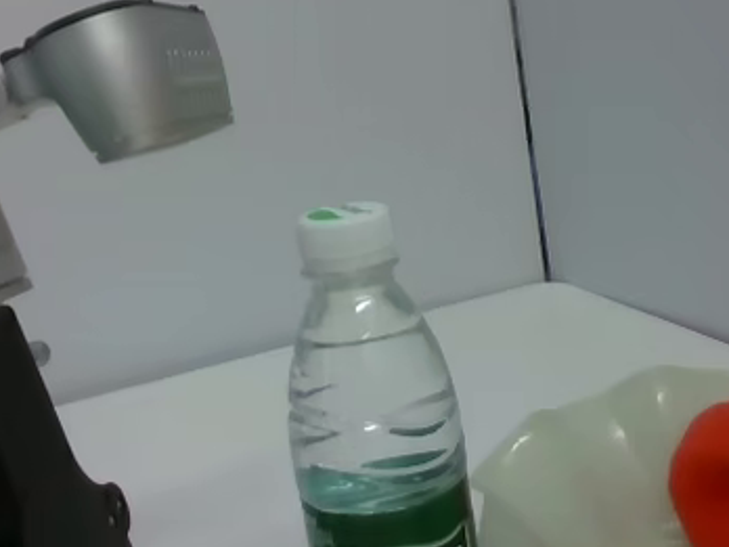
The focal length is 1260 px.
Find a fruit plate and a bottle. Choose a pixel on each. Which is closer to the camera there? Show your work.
Fruit plate: pixel (581, 531), depth ≈ 52.5 cm
Bottle: pixel (376, 422), depth ≈ 42.1 cm
Comparison: 42.1 < 52.5
Closer to the camera: bottle
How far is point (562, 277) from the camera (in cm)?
96.2
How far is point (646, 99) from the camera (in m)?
0.805
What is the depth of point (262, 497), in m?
0.654
